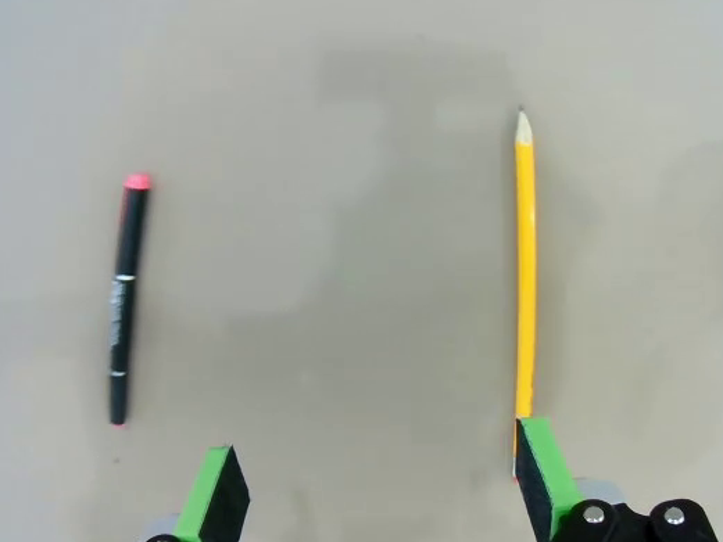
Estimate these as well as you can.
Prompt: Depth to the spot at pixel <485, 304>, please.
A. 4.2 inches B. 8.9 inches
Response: B

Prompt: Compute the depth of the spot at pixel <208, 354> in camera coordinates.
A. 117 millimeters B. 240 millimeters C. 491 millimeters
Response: B

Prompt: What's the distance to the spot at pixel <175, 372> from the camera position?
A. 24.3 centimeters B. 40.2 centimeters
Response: A

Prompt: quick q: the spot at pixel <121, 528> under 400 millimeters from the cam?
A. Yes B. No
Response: A

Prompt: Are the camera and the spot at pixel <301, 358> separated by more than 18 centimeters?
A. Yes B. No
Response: A

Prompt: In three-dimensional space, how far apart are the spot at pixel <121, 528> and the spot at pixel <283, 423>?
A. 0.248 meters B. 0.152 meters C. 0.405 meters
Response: B

